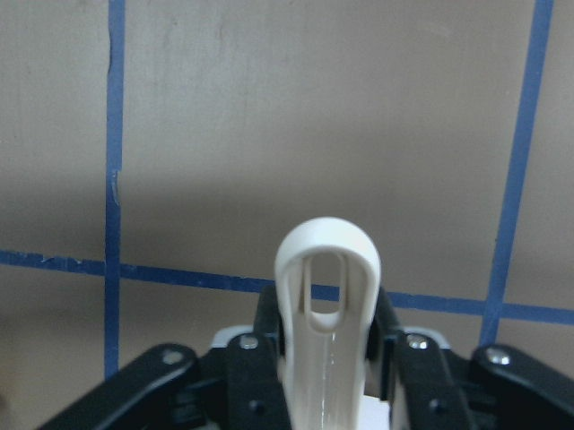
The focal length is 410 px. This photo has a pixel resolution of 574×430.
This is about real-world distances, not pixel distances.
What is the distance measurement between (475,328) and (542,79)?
0.150 meters

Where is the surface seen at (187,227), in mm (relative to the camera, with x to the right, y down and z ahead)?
(-65, 9, 260)

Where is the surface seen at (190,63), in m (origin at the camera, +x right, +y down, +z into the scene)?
(-0.061, -0.091, 0.251)

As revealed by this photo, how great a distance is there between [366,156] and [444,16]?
3.54 inches

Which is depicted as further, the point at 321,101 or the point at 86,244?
the point at 86,244

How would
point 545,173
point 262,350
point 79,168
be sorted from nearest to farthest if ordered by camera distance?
1. point 262,350
2. point 545,173
3. point 79,168

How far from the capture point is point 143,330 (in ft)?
0.878

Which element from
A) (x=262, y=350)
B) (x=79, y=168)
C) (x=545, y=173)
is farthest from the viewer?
(x=79, y=168)

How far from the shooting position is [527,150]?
23.9cm

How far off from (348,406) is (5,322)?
245 mm

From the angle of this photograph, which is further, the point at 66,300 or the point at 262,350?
the point at 66,300

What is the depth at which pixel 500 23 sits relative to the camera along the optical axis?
0.766 ft

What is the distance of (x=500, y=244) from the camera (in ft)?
0.802

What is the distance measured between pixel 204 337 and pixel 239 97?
0.152 meters

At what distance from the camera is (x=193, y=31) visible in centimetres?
24.9

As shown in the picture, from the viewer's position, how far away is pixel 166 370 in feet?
0.316

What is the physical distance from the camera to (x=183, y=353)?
0.335 feet

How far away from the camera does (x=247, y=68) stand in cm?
24.8

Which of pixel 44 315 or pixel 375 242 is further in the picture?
pixel 44 315

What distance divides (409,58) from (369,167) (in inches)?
2.60

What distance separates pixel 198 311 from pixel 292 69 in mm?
160

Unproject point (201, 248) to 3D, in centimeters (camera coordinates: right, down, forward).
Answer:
(-5.6, 2.2, 26.0)

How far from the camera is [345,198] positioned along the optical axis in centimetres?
24.9
